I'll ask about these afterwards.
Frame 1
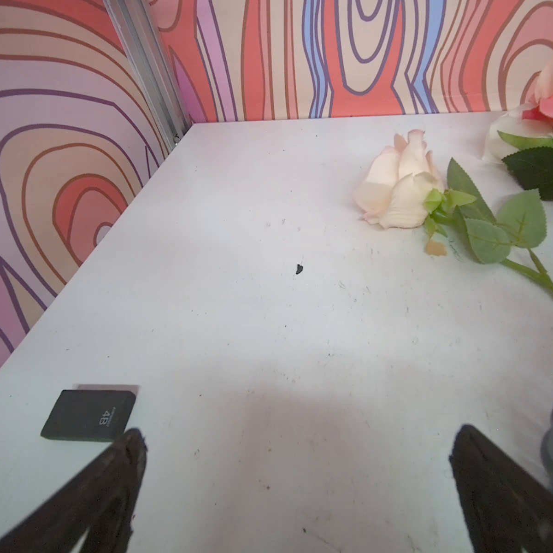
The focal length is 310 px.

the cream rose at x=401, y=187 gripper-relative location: Right: 7 centimetres, up: 4 centimetres, forward: 15 centimetres.
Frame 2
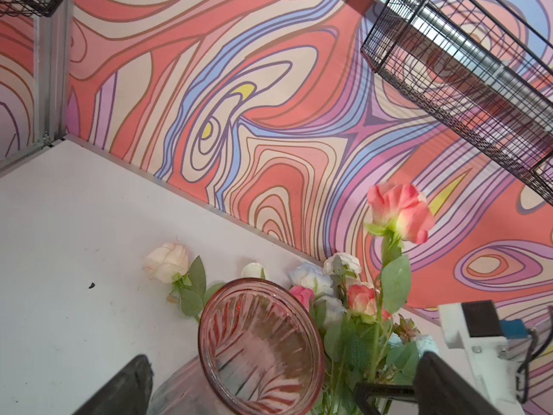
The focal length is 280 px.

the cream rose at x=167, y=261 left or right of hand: Left.
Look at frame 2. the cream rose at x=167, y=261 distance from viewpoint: 40 centimetres.
